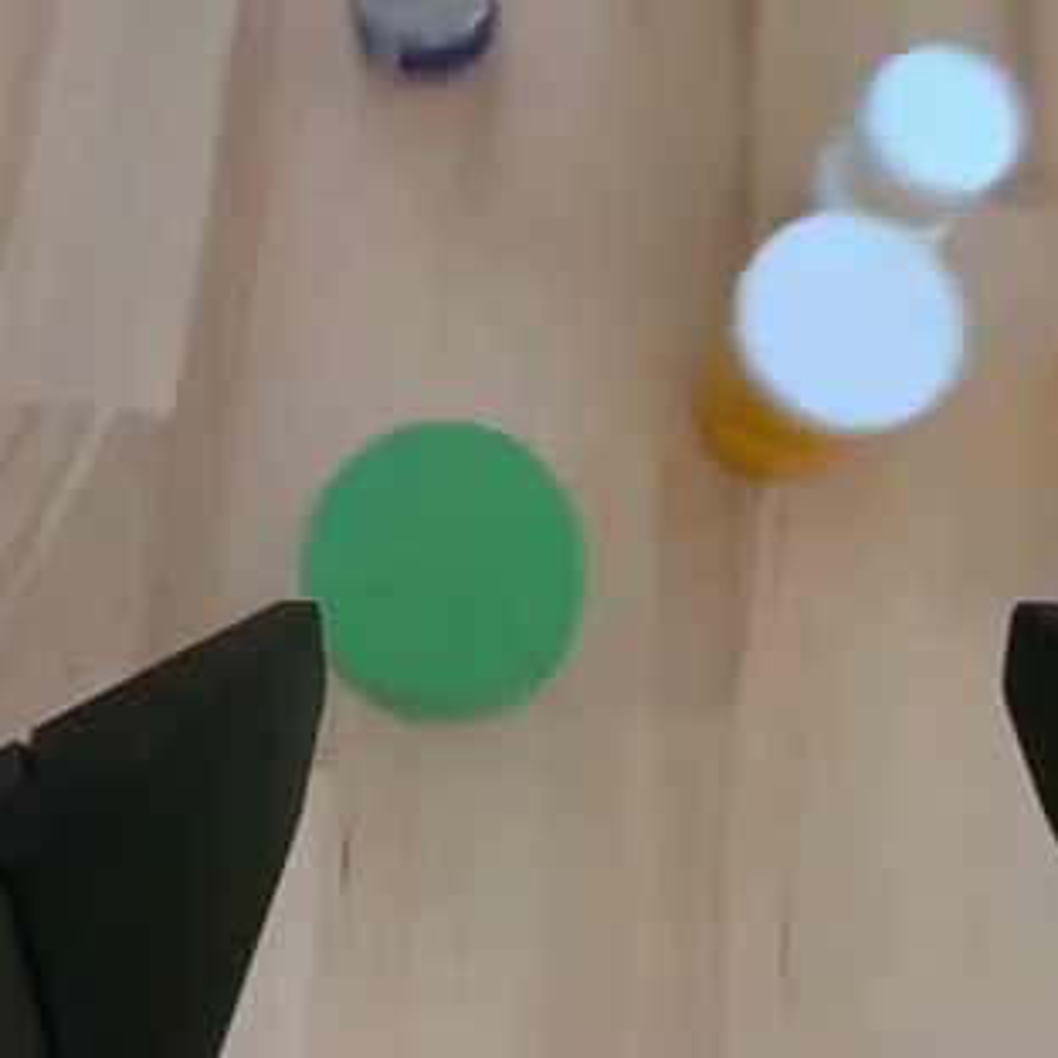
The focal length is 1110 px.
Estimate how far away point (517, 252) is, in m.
0.283
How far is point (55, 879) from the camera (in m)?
0.062
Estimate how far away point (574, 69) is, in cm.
29.6
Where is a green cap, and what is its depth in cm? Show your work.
Location: (442, 534)
Edges: (442, 425), (442, 717)
Size in pixels = 717 - 425 = 292 px
Actual size ≈ 4.4 cm
Depth = focal length × actual size / size in pixels = 1110 × 4.4 / 292 = 16.7 cm
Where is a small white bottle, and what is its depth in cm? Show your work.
Location: (927, 147)
Edges: (859, 103), (988, 191)
Size in pixels = √((988 - 859)² + (191 - 103)²) = 156 px
Actual size ≈ 3.2 cm
Depth = focal length × actual size / size in pixels = 1110 × 3.2 / 156 = 22.8 cm
